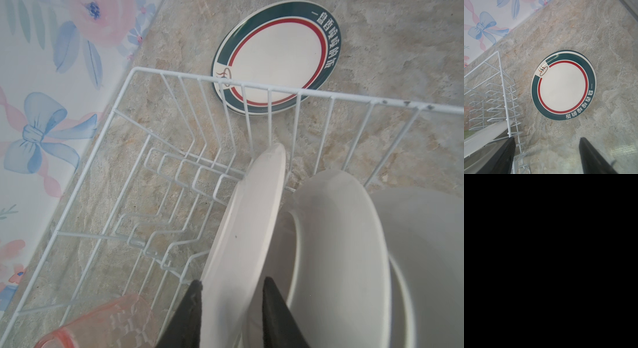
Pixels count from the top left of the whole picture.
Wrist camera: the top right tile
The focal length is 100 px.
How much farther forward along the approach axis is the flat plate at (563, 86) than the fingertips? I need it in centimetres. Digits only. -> 18.3
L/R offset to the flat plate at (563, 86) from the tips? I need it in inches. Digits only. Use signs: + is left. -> -1.9
